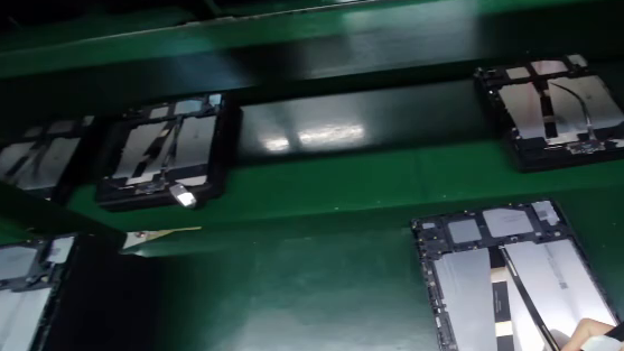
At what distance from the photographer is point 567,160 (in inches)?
14.39

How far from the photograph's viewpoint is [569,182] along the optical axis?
356 mm

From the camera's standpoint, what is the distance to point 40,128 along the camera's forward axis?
76.3 centimetres

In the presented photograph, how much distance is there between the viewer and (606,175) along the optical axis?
0.351 m

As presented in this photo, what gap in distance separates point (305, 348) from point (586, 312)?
25.7 cm

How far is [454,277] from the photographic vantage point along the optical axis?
29.0 centimetres

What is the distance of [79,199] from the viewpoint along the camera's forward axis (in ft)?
1.880

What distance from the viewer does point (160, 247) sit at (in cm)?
47.4

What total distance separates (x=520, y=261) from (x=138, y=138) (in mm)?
574

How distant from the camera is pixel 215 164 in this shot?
548 millimetres

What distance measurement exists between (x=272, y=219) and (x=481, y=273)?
264 millimetres

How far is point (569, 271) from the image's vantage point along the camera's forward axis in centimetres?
25.5

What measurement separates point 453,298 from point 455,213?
12.0cm

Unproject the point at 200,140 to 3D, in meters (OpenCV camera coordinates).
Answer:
(-0.142, -0.054, 0.590)

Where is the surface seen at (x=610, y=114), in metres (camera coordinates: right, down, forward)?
(0.358, -0.106, 0.393)

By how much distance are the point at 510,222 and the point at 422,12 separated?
0.784 metres

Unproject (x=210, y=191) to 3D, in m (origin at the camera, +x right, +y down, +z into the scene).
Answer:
(-0.119, 0.033, 0.512)
